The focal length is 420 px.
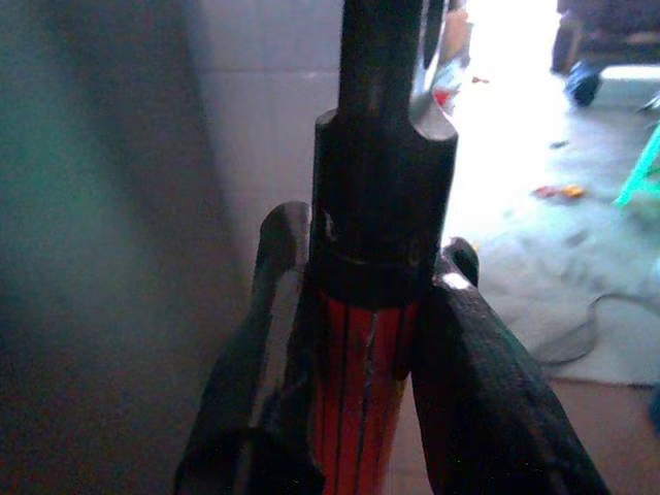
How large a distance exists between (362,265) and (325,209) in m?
0.011

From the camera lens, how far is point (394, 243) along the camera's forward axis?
0.067 metres

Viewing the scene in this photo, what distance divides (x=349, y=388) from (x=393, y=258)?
32 mm

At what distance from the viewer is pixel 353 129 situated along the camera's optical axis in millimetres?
61

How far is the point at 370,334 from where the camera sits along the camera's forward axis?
0.077 m

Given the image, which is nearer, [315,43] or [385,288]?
[385,288]

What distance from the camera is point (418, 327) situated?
7.9 cm

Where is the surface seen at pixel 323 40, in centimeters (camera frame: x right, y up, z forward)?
(-1.3, 34.3, 69.9)

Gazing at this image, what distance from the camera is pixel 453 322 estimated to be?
6.8 centimetres

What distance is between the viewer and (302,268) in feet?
0.256

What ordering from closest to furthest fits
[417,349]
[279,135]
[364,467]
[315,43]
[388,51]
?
[388,51]
[417,349]
[364,467]
[315,43]
[279,135]

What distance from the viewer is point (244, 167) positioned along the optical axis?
85.2 centimetres

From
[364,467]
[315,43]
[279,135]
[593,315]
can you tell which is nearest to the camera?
[364,467]

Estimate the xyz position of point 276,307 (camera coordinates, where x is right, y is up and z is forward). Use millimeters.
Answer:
(-9, -10, 69)

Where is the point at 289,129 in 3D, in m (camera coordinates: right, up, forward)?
(-0.080, 0.221, 0.795)

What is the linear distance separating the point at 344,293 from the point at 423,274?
0.014 m

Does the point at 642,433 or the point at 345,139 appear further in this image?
the point at 642,433

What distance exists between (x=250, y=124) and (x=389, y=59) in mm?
788

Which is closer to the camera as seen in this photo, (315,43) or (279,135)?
(315,43)

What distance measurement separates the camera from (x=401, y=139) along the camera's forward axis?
0.197 ft

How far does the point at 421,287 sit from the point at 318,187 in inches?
0.98

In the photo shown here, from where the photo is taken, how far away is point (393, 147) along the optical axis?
0.198 ft
